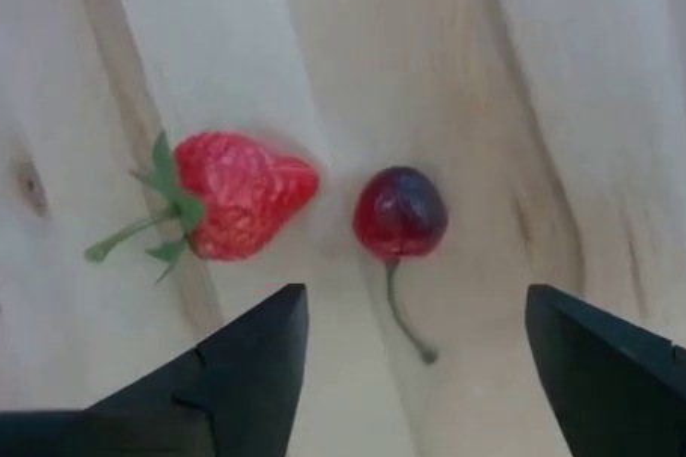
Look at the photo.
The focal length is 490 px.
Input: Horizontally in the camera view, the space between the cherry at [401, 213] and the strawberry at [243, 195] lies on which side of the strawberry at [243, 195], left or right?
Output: Right.
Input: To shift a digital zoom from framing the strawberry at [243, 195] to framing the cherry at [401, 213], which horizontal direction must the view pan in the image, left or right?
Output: Right.
